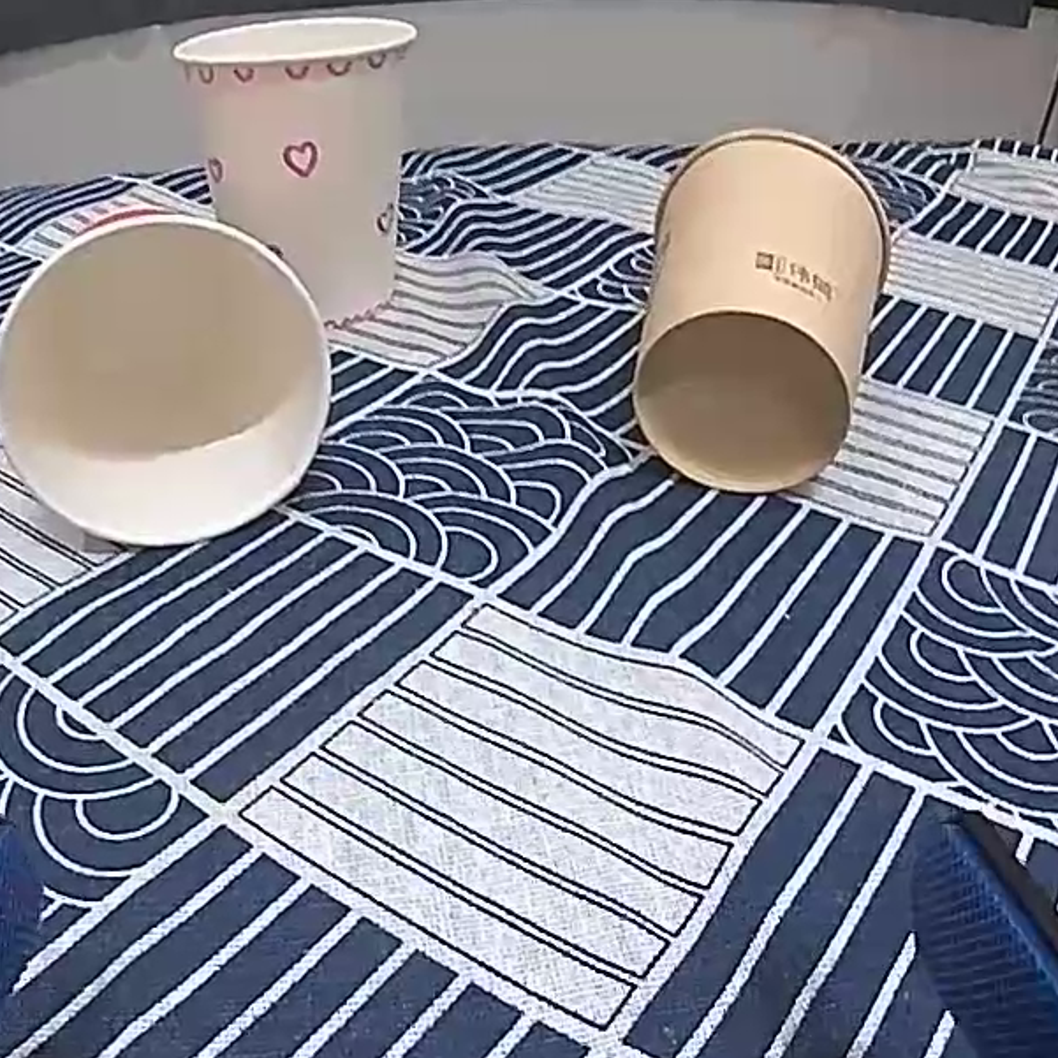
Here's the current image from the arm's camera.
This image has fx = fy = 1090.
Dragging the brown cup at pixel (x=771, y=235) to the right in the image: toward the centre or away from the centre?

away from the centre

If you walked around to the far side and faced the camera, would the heart-print cup at pixel (x=301, y=101) be on your right or left relative to the brown cup at pixel (x=771, y=235)?

right

To move the heart-print cup at pixel (x=301, y=101) closer to the middle of the picture, which way would it have to go, right or left?

right

